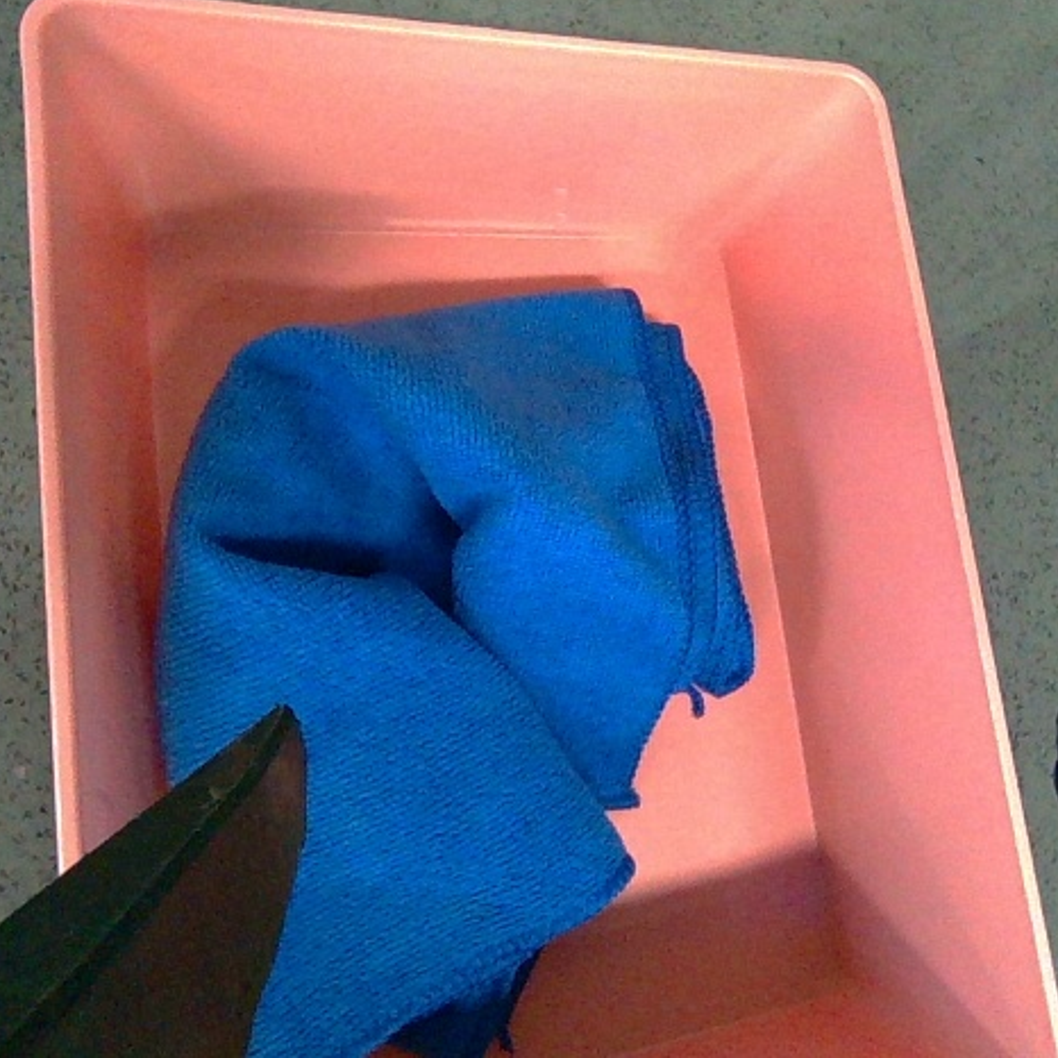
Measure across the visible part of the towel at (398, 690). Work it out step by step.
Physical span ~ 19.6 cm
Endpoints: (161, 723), (752, 641)
Span in the image = sqrt((752 - 161)**2 + (723 - 641)**2) = 597 px
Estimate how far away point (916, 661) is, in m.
0.294
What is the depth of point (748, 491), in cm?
37.6
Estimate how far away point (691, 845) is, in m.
0.334
